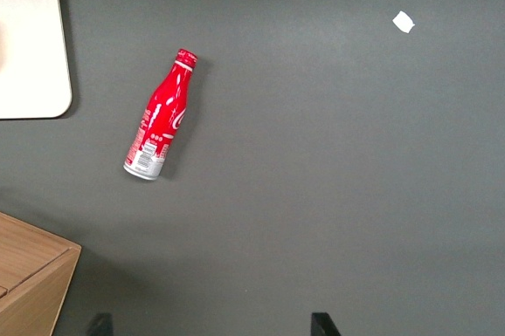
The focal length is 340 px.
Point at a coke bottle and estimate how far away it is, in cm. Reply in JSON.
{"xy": [166, 107], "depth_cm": 46.4}
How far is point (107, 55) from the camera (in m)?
0.491
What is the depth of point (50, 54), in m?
0.485
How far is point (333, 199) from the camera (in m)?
0.536
